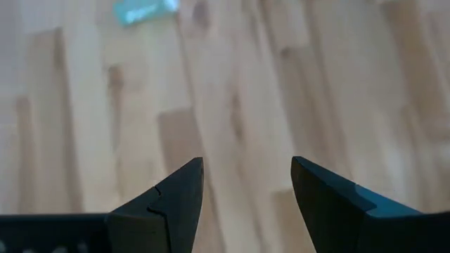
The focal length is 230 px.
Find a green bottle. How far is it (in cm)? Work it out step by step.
Position in the image: (144, 10)
Edges: (115, 13), (174, 13)
Size in pixels = 174 - 115 = 59 px
Physical size: about 6.0 cm
Distance = focal length * physical size / size in pixels = 230 * 6.0 / 59 = 23.4 cm
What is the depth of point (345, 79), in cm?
24.0
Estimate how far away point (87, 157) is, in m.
0.231
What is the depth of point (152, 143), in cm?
23.3
